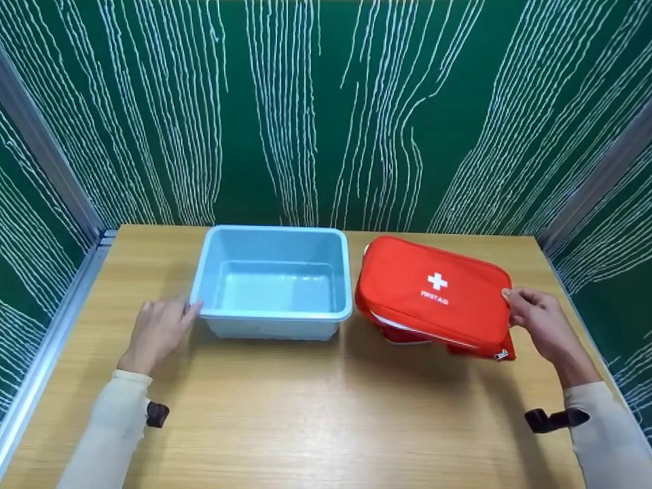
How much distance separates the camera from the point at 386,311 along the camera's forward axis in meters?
0.577

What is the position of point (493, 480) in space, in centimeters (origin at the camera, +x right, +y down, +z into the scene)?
(27.6, 39.0, 61.0)

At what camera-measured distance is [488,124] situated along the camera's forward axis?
736 mm

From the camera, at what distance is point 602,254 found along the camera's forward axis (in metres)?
0.854

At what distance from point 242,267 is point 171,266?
0.559 ft

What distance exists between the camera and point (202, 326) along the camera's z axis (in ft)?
2.433

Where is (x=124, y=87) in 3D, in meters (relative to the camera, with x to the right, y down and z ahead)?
(-0.373, -0.290, 0.641)

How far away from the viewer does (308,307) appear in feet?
2.607

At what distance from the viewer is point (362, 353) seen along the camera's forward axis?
0.739 m

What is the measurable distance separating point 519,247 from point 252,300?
685 millimetres

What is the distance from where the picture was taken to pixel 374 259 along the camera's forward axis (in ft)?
2.012

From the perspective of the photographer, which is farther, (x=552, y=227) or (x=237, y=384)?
(x=552, y=227)

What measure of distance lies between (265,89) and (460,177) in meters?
0.476

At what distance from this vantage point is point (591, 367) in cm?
49.8

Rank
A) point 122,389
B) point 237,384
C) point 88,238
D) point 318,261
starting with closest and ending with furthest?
point 122,389, point 237,384, point 318,261, point 88,238

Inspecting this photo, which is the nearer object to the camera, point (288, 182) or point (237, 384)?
point (237, 384)

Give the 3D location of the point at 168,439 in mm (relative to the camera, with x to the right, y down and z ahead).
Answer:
(-272, 337, 598)

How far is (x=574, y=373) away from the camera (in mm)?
504

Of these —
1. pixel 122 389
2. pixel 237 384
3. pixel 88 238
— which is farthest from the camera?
pixel 88 238

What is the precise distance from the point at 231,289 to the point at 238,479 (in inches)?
14.57

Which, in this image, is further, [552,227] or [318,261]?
[552,227]

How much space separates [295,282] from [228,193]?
0.881ft

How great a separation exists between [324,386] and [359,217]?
1.408ft
